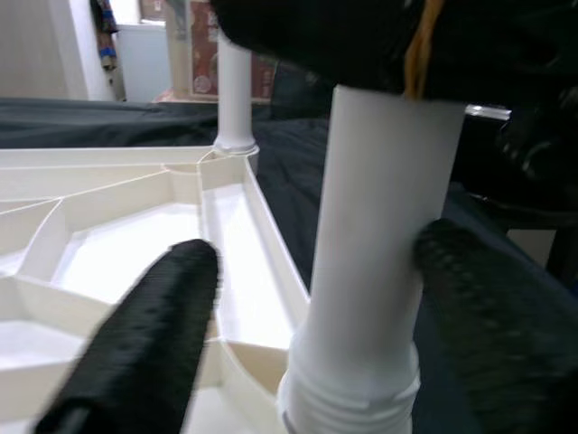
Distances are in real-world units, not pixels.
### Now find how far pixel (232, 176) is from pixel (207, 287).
Around 34.6 cm, point to point.

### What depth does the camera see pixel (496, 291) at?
Around 6.8 cm.

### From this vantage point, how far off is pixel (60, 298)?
Looks like 21.3 cm.

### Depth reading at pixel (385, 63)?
Its depth is about 7.0 cm.

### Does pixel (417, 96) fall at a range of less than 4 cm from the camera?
nope

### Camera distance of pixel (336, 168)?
It's roughly 9.5 cm from the lens.

